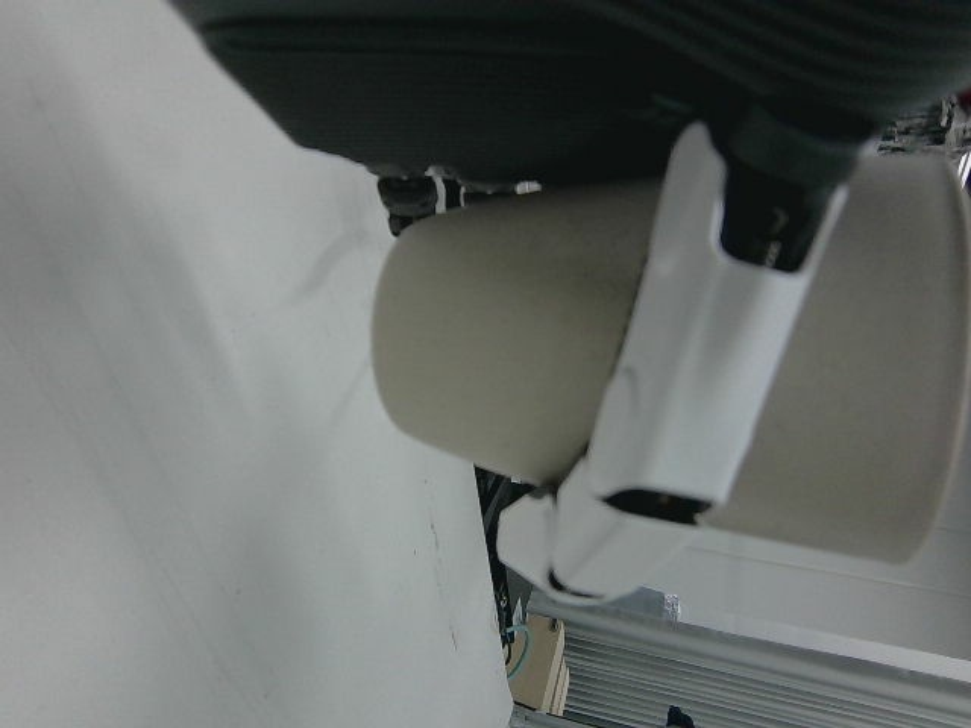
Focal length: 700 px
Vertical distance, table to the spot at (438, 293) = 19.1 cm.
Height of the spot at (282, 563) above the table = 0.0 cm.
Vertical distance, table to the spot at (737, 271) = 23.7 cm.
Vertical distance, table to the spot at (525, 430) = 20.8 cm.
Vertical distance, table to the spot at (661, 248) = 22.9 cm.
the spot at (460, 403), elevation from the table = 19.6 cm.
